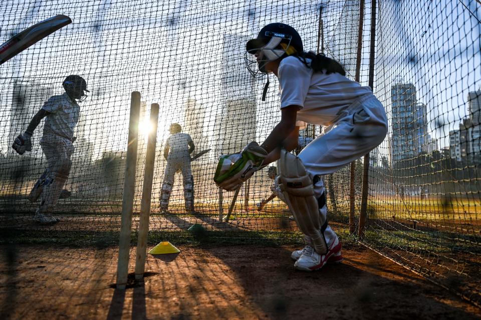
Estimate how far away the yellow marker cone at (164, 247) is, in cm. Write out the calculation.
Endpoints: (148, 252), (180, 250)
Actual span ≈ 33.1 cm
Span in the image = √((180 − 148)² + (252 − 250)²) = 32 px
Focal length ≈ 350 px
Distance = focal length × actual span ÷ span in the image = 350 × 33.1 ÷ 32 = 362.0 cm
